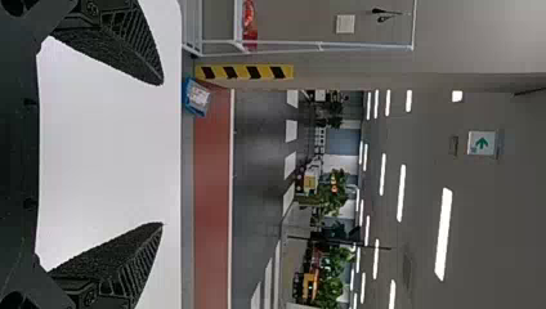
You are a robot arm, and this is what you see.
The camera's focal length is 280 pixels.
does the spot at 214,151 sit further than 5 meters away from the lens No.
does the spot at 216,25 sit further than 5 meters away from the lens No.
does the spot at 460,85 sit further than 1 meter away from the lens Yes.
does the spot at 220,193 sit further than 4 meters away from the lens No.
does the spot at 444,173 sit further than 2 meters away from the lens Yes.
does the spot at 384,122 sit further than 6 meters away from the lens Yes.
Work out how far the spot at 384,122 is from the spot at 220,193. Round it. Roughly 7.3 meters in a straight line.
